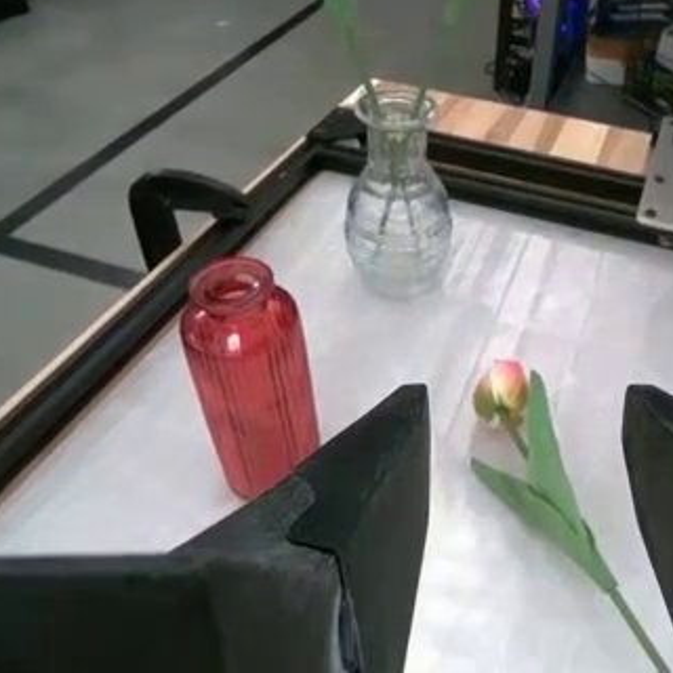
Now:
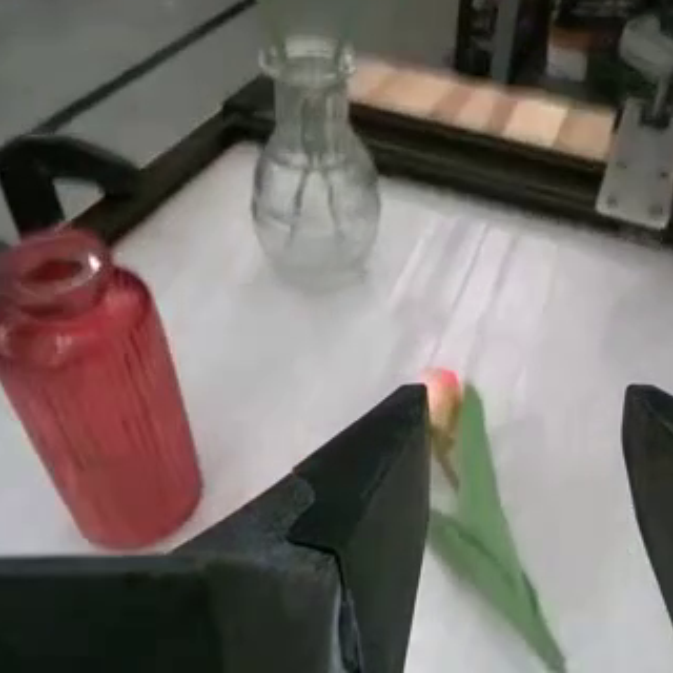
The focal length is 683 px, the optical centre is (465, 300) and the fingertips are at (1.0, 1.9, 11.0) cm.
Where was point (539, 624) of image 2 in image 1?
[597, 560]
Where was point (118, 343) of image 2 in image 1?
[273, 342]
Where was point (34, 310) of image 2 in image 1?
[217, 316]
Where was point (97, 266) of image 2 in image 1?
[262, 285]
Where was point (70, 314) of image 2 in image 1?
[240, 319]
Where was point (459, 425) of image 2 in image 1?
[527, 405]
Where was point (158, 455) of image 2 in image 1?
[292, 428]
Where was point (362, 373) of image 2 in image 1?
[440, 364]
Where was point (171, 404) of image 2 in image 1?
[305, 390]
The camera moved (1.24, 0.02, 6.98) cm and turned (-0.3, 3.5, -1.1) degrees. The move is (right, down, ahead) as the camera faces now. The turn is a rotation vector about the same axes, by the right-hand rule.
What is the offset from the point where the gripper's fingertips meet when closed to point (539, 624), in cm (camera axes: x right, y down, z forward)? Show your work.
Match in image 1: (597, 560)
Lens distortion: small
Without the rotation = (597, 560) rotated by (0.3, -3.5, 1.1) degrees = (549, 555)
Parallax in y = 555 - 624 = -69 px
Pixels from centre = 555 - 300 = 255 px
Depth = (focal length · move down - pixels from centre · move ahead) / parallax = (683 · 0.02 - 255 · 6.98) / (-69) = (13.66 - 1779.9) / (-69) = -1766.24 / (-69) = 25.6 cm
Right of the camera = (x - centre x) · depth / focal length = (539 - 465) · 25.6 / 683 = 2.8 cm
Down from the camera = (y - centre y) · depth / focal length = (624 - 300) · 25.6 / 683 = 12.1 cm
From the fingertips = (right, down, depth) - fingertips = (2.8, 12.1, 25.6) - (1.0, 1.9, 11.0) = (1.8, 10.2, 14.6) cm
Between the fingers? no
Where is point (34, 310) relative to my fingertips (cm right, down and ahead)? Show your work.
Match in image 1: (217, 316)
Lens distortion: small
Without the rotation = (217, 316) rotated by (0.3, -3.5, 1.1) degrees = (168, 307)
Parallax in x = 168 - 34 = 134 px
Pixels from centre = 168 - 465 = -297 px
Depth = (focal length · move right - pixels from centre · move ahead) / parallax = (683 · 1.24 - (-297) · 6.98) / 134 = (846.92 - (-2073.06)) / 134 = 2919.98 / 134 = 21.8 cm
Right of the camera = (x - centre x) · depth / focal length = (34 - 465) · 21.8 / 683 = -13.8 cm
Down from the camera = (y - centre y) · depth / focal length = (310 - 300) · 21.8 / 683 = 0.3 cm
From the fingertips = (right, down, depth) - fingertips = (-13.8, 0.3, 21.8) - (1.0, 1.9, 11.0) = (-14.8, -1.6, 10.8) cm
Between the fingers? no
